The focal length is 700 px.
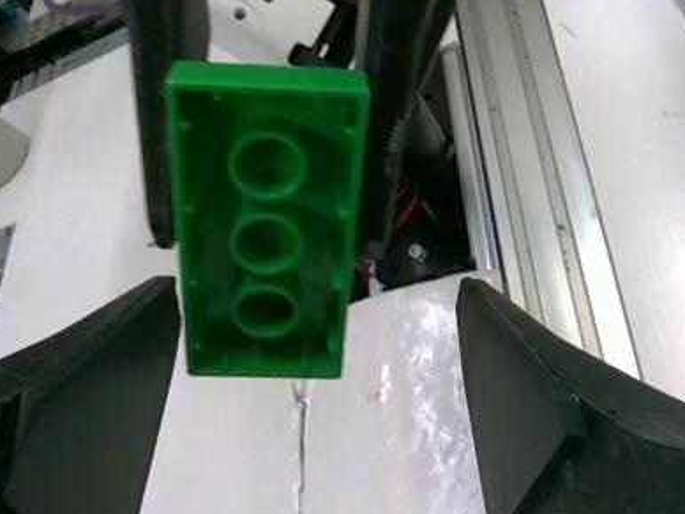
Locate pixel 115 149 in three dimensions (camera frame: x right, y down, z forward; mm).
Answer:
(-237, -113, 716)

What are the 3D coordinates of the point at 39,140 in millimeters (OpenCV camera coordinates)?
(-353, -136, 796)

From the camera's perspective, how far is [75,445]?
0.093 m

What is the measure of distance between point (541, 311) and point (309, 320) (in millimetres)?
321

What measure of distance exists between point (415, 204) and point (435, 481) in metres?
0.189

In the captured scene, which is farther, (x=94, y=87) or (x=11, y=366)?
(x=94, y=87)

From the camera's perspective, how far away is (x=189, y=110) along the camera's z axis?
0.110 metres

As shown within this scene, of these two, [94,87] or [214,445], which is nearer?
[214,445]

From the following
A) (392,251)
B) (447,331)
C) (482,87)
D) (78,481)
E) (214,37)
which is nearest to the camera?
(78,481)

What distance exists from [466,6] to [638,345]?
32.6 centimetres

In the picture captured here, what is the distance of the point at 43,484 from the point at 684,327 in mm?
374

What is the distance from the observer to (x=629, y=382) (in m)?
0.091

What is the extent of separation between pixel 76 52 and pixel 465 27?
1.748ft

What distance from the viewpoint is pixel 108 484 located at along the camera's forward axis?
106mm

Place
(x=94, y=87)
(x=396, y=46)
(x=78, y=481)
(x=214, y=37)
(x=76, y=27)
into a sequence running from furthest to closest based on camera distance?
1. (x=76, y=27)
2. (x=94, y=87)
3. (x=214, y=37)
4. (x=396, y=46)
5. (x=78, y=481)

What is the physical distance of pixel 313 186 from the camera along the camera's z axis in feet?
0.399

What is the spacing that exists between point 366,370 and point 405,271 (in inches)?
2.83

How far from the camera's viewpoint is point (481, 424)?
120 mm

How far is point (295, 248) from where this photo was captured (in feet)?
0.417

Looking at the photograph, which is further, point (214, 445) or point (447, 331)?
point (214, 445)

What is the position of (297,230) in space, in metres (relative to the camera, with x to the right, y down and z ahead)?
(-0.008, -0.005, 0.124)

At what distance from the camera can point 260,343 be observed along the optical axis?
14.0cm

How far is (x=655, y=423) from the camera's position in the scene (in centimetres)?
7.5
